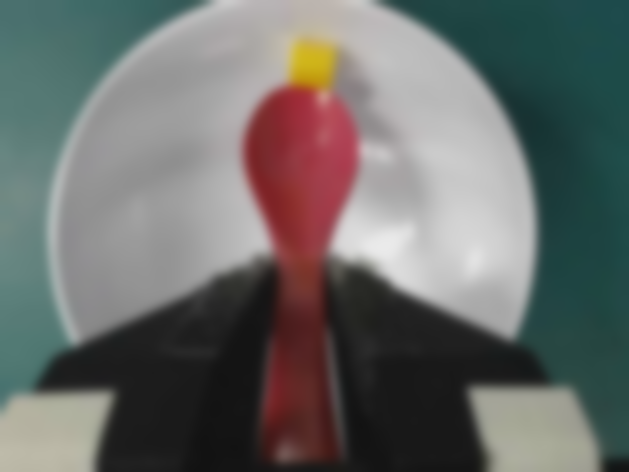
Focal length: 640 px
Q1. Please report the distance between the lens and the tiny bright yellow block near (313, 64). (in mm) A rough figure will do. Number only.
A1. 205

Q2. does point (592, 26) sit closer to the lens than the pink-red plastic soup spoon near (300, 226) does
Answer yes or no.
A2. No.

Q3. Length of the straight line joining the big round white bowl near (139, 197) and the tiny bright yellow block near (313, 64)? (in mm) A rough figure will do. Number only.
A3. 79

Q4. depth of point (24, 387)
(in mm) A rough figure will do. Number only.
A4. 276

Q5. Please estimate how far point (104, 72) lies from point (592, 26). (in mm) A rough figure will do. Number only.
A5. 203

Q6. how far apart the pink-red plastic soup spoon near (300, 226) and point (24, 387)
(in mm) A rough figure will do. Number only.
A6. 169

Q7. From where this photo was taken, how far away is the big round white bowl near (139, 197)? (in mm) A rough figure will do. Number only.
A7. 230

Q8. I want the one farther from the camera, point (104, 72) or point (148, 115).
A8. point (104, 72)

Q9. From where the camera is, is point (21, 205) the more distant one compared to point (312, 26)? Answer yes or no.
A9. Yes.

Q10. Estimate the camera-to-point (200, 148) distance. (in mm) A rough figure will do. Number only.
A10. 241

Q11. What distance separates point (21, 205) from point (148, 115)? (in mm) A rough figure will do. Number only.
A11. 93

